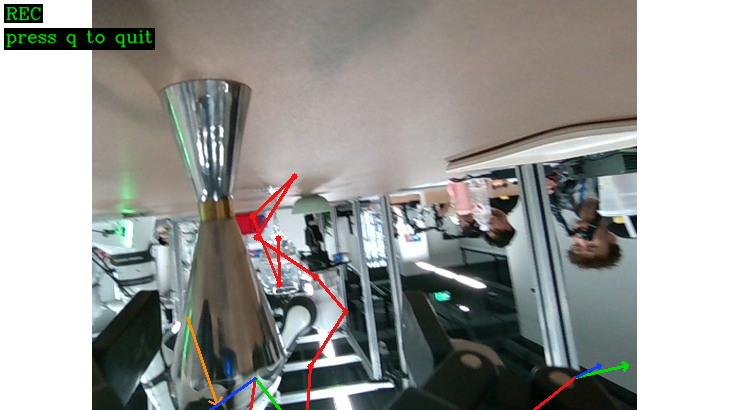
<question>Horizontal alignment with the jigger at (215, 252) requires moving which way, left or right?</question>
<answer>left</answer>
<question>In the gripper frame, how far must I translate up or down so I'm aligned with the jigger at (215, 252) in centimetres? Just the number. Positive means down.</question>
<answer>-2.6</answer>
